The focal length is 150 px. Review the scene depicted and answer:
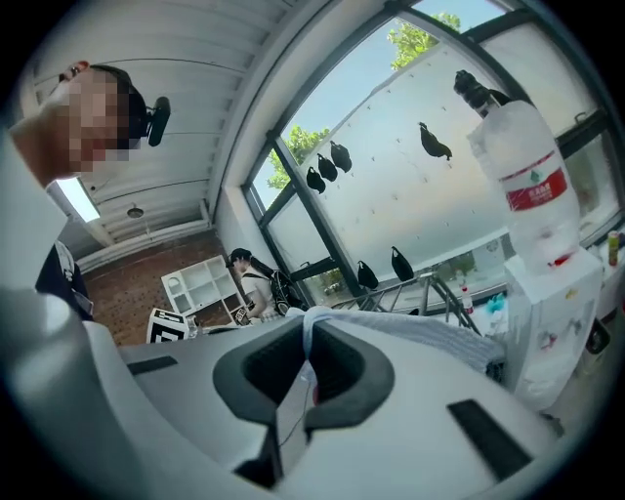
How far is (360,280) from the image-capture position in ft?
3.96

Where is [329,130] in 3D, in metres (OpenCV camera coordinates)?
(0.160, -0.940, 1.013)

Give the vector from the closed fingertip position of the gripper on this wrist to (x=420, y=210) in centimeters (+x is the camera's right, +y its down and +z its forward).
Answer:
(72.2, -27.8, 69.8)

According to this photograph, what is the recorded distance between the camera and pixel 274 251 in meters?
1.90

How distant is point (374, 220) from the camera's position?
3.404ft

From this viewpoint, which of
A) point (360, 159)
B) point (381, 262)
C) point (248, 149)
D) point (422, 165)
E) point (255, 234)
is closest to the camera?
point (422, 165)

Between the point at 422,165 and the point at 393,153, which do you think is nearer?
the point at 422,165

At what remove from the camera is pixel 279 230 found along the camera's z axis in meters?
1.77

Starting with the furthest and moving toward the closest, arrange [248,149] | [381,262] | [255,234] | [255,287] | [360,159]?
1. [255,234]
2. [248,149]
3. [255,287]
4. [381,262]
5. [360,159]

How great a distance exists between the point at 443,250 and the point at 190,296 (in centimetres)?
292.1

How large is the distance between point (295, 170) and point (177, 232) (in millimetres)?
2060

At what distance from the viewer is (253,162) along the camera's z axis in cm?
167.1

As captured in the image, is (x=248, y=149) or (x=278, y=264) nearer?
(x=248, y=149)

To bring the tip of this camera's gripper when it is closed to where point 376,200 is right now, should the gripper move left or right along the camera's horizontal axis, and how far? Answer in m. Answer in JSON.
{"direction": "right", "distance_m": 0.488}

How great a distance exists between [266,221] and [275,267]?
615 millimetres

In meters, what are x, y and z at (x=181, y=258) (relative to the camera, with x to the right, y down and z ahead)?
(-2.176, 0.223, 1.999)

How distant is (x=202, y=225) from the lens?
2139mm

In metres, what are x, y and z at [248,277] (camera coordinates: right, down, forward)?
(-0.573, 0.306, 1.290)

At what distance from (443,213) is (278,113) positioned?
5.407 ft

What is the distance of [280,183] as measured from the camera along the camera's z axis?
5.105 ft

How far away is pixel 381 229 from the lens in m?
1.03

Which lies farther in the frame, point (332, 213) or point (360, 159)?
point (332, 213)

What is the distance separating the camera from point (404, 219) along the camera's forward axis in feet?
2.92

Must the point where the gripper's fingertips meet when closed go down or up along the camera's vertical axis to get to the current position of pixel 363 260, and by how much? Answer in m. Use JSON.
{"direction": "down", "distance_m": 0.076}

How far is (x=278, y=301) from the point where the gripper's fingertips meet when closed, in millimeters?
1291

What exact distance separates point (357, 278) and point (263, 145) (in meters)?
1.77

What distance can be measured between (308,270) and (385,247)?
0.85 m
